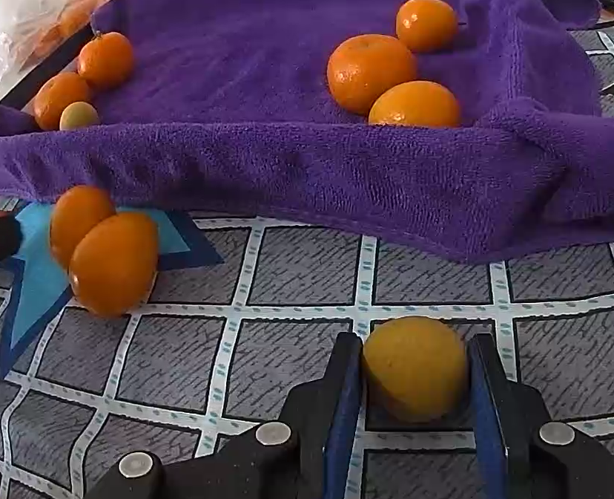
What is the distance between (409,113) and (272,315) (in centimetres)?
8.2

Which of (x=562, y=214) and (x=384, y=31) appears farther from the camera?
(x=384, y=31)

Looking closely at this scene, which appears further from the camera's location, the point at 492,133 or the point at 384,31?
the point at 384,31

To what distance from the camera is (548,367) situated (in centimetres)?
10.9

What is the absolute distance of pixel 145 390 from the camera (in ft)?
0.457

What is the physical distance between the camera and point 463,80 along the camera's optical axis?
19.9cm

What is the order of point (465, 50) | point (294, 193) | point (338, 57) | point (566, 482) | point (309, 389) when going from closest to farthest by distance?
1. point (566, 482)
2. point (309, 389)
3. point (294, 193)
4. point (338, 57)
5. point (465, 50)

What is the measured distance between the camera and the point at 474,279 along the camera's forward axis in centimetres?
13.5

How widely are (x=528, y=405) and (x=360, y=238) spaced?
8.8cm

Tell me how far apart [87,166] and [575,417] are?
0.208 metres

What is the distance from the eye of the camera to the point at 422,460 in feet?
0.348

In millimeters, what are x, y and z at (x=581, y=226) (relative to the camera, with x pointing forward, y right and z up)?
(126, 87, 7)

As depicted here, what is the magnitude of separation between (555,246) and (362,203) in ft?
0.213

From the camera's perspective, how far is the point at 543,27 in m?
0.173

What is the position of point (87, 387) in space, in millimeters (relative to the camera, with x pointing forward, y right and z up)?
(144, -80, -48)

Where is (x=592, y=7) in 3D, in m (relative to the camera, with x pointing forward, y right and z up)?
(0.212, 0.168, 0.152)

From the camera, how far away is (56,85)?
0.801ft

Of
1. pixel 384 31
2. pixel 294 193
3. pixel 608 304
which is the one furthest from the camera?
pixel 384 31

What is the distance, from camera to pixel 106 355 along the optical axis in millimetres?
152

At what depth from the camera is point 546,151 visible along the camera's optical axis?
0.115 m

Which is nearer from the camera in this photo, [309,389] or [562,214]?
[309,389]

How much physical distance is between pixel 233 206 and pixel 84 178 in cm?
8.1

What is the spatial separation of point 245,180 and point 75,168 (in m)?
0.094
